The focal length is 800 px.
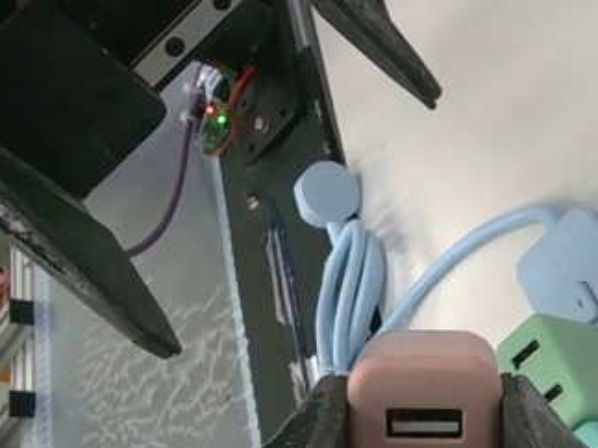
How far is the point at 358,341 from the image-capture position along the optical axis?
422 mm

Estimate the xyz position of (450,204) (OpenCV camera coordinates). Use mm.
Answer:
(79, -10, 409)

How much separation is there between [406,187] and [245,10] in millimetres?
209

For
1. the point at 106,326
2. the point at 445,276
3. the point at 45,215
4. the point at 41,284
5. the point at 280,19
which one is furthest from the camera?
the point at 41,284

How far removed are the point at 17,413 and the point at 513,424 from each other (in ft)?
2.71

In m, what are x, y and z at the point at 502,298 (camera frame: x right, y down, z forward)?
(0.096, 0.035, 0.365)

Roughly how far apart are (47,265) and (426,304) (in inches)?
9.62

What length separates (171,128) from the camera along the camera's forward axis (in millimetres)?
714

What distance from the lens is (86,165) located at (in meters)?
0.25

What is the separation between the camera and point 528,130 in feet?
1.23

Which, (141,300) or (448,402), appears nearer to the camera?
(448,402)

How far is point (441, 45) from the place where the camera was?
44.3cm

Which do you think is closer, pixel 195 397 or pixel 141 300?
pixel 141 300

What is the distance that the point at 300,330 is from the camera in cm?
49.2

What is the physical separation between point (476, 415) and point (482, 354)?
1.1cm

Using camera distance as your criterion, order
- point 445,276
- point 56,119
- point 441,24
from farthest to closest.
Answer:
point 441,24, point 445,276, point 56,119

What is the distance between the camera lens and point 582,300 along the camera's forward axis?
0.29m

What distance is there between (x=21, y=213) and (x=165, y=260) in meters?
0.47

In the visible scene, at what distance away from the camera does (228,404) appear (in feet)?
1.78

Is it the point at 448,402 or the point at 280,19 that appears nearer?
the point at 448,402

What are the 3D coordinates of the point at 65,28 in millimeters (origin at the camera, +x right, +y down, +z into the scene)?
(-60, -51, 232)

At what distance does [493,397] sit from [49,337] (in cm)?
79.6

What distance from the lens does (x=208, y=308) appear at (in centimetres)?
59.2
